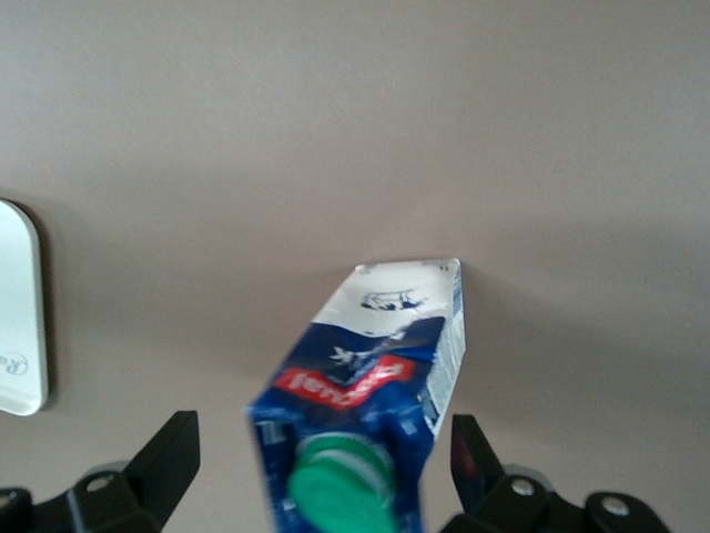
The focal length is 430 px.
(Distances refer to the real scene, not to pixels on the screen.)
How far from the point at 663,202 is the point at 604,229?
0.036 m

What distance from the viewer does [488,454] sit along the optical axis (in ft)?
0.394

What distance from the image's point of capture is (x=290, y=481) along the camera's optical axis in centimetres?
12.9

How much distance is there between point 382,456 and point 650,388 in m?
0.255

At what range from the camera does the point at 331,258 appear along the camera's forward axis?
32.0 centimetres

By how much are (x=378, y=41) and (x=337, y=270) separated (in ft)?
0.516

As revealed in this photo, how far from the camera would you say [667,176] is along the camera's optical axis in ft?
0.842

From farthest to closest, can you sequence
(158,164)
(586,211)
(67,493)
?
1. (158,164)
2. (586,211)
3. (67,493)

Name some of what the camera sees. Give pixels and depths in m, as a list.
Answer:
- green cap (338,490): 0.121 m
- carton (377,354): 0.174 m

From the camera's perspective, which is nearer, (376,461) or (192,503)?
(376,461)

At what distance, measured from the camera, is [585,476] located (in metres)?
0.317

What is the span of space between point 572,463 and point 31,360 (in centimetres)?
49.6

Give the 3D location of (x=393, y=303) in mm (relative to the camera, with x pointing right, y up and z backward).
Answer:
(19, -19, -233)

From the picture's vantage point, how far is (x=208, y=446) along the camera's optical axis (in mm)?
397

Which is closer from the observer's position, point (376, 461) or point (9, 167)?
point (376, 461)

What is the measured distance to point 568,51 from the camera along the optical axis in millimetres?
252

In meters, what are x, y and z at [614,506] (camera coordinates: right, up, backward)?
(0.057, -0.053, -0.095)

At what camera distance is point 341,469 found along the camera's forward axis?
122mm
